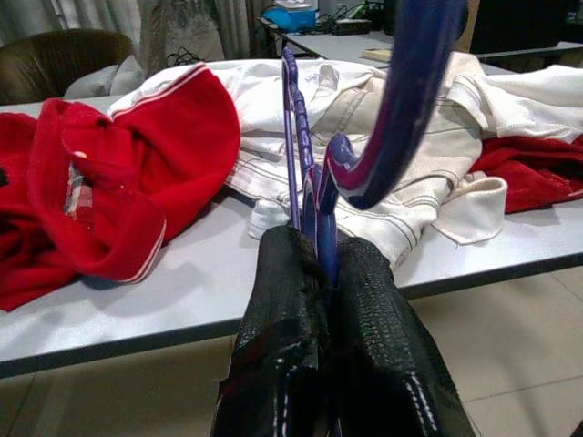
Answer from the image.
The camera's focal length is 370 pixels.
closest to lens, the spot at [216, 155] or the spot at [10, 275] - The spot at [10, 275].
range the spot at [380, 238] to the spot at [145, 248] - 17.6 centimeters.
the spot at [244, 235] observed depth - 32.4 centimeters.
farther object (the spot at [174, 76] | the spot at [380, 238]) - The spot at [174, 76].
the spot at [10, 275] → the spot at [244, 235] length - 17.5 centimeters.
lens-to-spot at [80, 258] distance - 26.5 centimeters.
